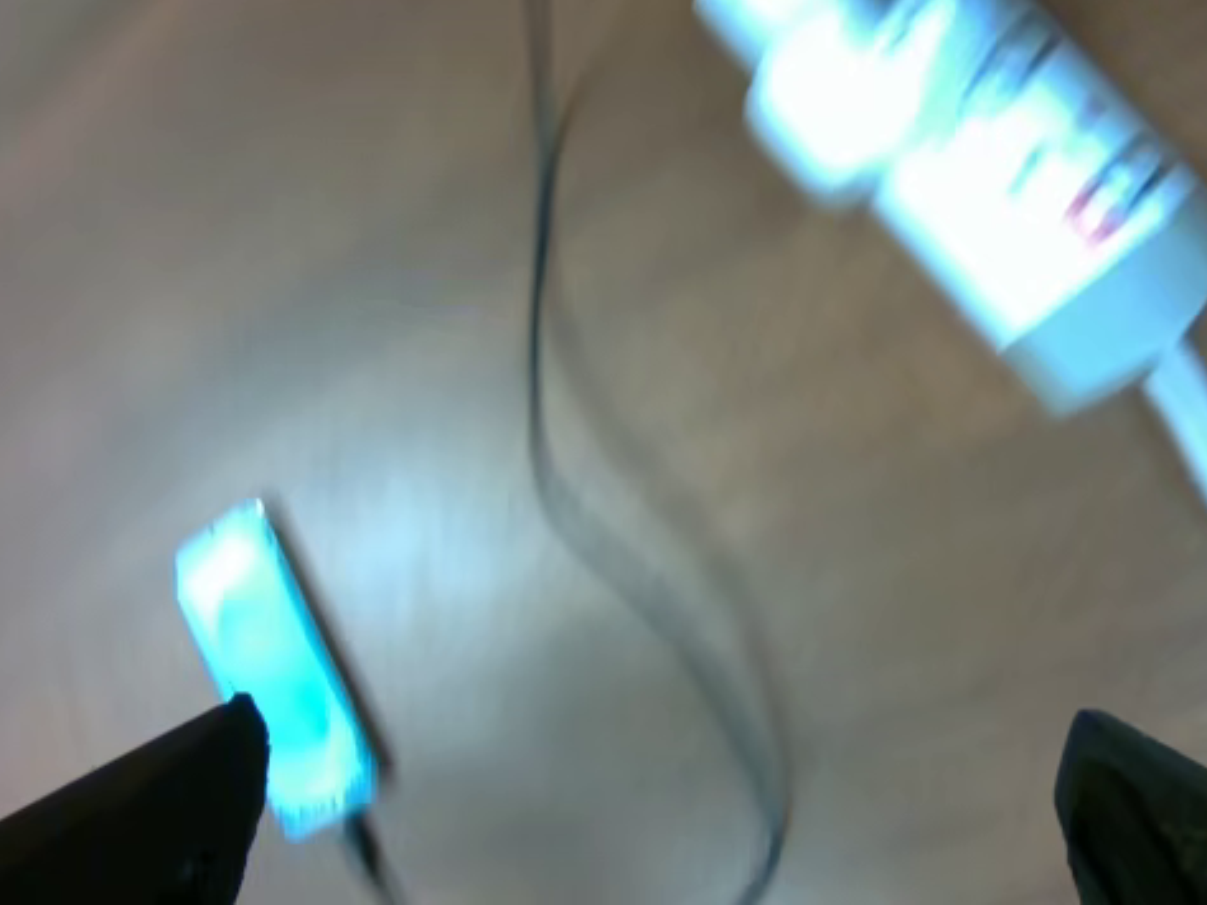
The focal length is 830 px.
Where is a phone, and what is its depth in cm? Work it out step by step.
Position in the image: (240, 591)
Edge pixels: (208, 525), (341, 819)
Size in pixels = sqrt((341 - 208)**2 + (819 - 525)**2) = 323 px
Actual size ~ 15.8 cm
Depth = focal length * actual size / size in pixels = 830 * 15.8 / 323 = 40.6 cm
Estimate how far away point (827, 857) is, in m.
0.319
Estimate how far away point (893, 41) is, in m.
0.245
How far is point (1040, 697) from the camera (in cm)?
29.2
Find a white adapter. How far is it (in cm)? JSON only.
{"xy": [938, 115], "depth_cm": 26.9}
